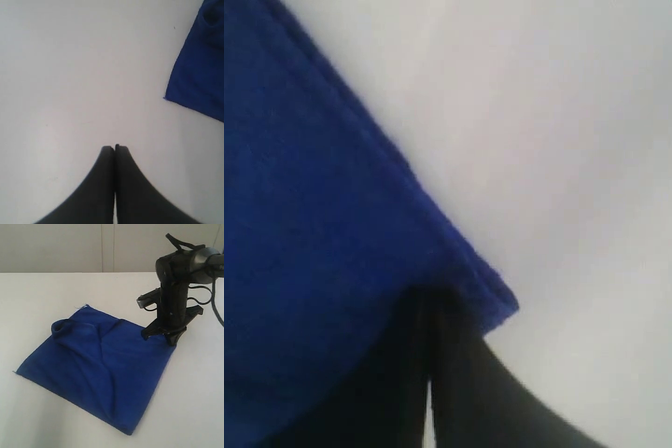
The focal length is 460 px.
Input: What's the camera's distance to the blue towel located at [271, 234]?
Output: 103 mm.
Input: Tell me how far into the scene the spot at pixel [638, 414] sits, measured from the camera.
Output: 144 mm.
Input: 57 mm: is the spot at pixel [506, 173] farther than that from the camera?
Output: Yes.
Input: depth check: the spot at pixel [393, 90] vs the spot at pixel [391, 254], which is farther
Output: The spot at pixel [391, 254].
